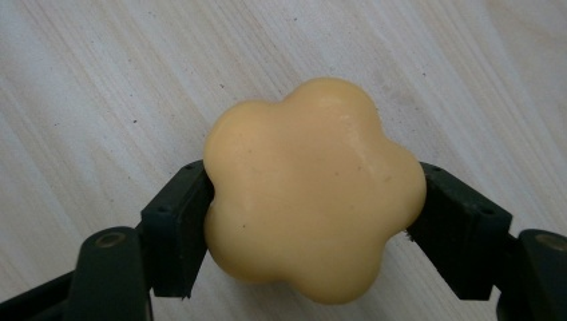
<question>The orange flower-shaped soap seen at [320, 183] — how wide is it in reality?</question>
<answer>5.8 cm.</answer>
